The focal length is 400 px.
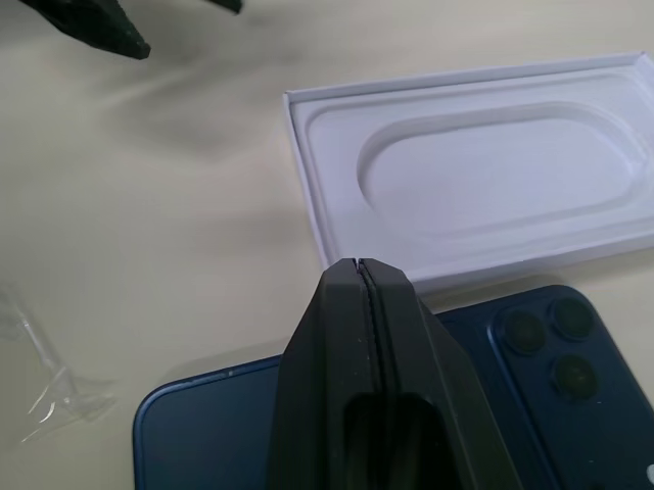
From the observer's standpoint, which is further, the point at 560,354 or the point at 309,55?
the point at 309,55

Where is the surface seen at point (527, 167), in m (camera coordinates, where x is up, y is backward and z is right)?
(0.033, -0.174, 0.089)

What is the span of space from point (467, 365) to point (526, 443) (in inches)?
3.20

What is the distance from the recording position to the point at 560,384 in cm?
12.9

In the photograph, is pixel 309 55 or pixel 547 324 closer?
pixel 547 324

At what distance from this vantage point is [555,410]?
0.126 metres

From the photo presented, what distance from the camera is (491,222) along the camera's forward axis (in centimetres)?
16.0

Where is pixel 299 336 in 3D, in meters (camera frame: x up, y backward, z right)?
(-0.016, -0.069, -0.004)

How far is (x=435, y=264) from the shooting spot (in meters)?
0.145

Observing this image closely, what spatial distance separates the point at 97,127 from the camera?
0.187 meters

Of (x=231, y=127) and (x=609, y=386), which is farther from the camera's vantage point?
(x=231, y=127)

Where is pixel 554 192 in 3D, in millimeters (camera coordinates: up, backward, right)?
(22, -167, 97)

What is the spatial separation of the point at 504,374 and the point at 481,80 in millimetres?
140

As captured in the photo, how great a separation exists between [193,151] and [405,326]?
14.6cm

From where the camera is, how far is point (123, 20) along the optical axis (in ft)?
0.470

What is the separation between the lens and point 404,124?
0.597 ft

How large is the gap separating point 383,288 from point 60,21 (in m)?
0.152

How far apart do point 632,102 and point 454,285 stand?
0.138 meters

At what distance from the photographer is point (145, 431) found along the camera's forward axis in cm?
12.2

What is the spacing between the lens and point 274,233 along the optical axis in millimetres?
163

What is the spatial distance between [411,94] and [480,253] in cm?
8.4
